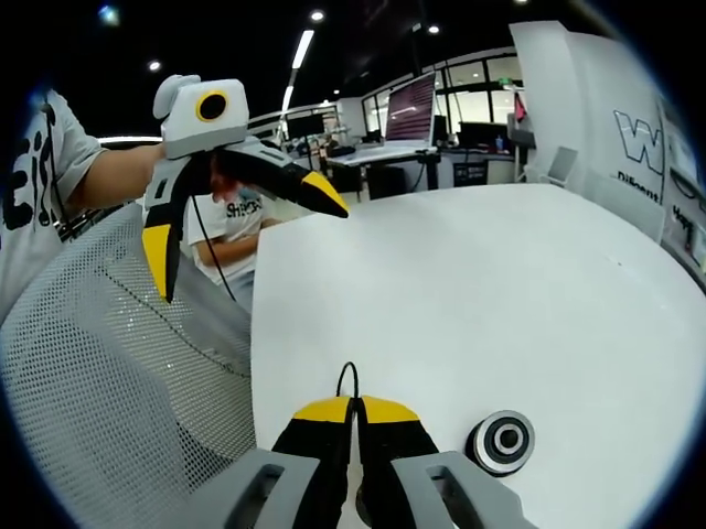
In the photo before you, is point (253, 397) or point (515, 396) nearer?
point (515, 396)

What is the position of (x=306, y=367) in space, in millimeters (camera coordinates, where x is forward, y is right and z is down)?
(180, -41, 72)

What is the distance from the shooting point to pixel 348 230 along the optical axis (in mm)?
402

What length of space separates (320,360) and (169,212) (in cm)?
16.1

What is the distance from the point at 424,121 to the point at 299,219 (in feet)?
1.421

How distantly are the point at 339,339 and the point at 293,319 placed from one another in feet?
0.191

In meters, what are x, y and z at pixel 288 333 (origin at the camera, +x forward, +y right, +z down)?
(0.215, -0.065, 0.052)

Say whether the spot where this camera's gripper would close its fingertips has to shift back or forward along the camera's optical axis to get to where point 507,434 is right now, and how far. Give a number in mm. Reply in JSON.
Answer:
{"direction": "back", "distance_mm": 33}

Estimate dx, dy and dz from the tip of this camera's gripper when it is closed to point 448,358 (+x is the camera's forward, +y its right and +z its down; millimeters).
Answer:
(44, 70, 1)

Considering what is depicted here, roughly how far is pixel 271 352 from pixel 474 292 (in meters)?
0.213

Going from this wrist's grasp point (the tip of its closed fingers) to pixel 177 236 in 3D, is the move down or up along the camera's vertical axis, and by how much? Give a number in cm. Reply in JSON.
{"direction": "up", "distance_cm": 9.0}

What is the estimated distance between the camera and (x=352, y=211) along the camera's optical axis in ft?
1.612

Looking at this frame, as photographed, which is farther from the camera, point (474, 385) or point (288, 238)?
point (288, 238)

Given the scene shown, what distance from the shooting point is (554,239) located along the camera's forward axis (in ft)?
1.005

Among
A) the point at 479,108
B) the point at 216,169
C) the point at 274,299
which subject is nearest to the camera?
the point at 216,169

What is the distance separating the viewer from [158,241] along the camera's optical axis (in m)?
0.098

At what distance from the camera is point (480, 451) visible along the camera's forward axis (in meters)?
0.091

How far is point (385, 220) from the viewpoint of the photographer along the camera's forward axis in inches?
16.46

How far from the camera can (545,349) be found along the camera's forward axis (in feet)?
0.494

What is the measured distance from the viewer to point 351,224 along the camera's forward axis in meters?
0.427

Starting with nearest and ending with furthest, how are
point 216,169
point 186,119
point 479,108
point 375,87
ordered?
point 186,119 → point 216,169 → point 479,108 → point 375,87

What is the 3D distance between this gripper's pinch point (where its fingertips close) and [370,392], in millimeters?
37

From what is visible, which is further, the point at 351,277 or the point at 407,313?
the point at 351,277

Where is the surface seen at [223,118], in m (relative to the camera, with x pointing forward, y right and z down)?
(0.134, -0.108, -0.132)

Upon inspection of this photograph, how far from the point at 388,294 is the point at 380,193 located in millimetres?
2330

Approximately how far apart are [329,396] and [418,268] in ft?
0.606

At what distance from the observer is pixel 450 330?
19.3cm
